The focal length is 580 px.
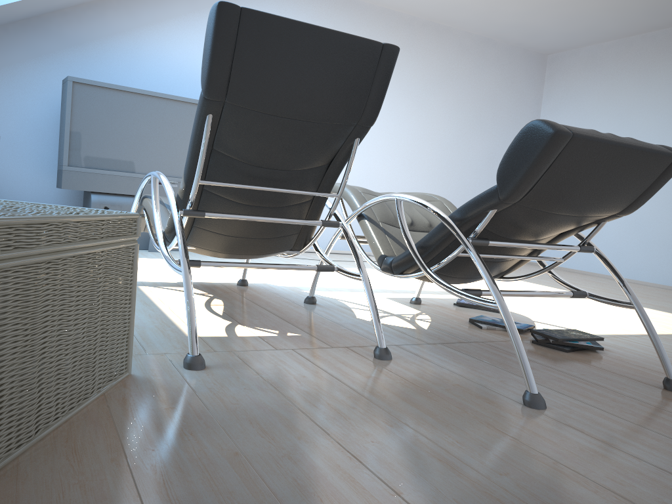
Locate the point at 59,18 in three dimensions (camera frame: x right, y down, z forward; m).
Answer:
(-2.52, -2.13, 5.30)

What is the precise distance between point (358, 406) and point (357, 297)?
2064 mm

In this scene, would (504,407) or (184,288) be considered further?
(184,288)

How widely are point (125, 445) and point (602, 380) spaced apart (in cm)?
183

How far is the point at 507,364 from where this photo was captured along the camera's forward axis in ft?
7.96

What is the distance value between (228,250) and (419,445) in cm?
147

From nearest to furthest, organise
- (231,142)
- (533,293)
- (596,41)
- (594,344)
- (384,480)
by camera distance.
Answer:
(384,480), (231,142), (533,293), (594,344), (596,41)

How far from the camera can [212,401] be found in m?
1.67

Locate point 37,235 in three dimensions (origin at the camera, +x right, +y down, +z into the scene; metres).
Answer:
(-0.64, -0.04, 1.24)

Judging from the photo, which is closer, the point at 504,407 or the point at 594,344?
the point at 504,407

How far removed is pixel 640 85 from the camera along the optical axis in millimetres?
6884

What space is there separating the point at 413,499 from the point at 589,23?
693 centimetres

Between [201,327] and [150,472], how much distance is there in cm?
135

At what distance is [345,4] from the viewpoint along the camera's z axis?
661 cm

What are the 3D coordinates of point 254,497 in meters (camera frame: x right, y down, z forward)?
(-0.16, 0.49, 1.16)

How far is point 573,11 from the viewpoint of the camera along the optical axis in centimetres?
639

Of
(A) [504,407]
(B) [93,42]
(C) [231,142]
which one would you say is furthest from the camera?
(B) [93,42]

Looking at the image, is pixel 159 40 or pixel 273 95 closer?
pixel 273 95

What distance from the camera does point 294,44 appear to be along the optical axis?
2.11 m

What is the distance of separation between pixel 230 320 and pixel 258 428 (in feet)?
4.21

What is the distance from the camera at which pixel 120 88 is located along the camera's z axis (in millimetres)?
5126

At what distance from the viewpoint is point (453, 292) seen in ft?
7.46

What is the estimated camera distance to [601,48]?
24.2 feet
